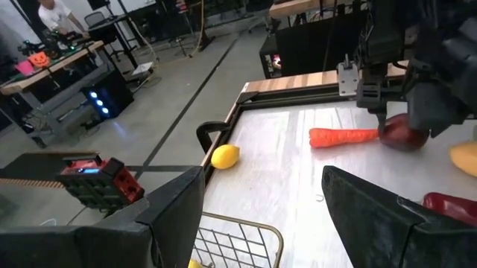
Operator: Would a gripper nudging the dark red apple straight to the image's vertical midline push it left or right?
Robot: Left
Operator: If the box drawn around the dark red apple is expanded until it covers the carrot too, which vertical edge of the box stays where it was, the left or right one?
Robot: Right
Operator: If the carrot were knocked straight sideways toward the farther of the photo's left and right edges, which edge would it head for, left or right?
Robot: Left
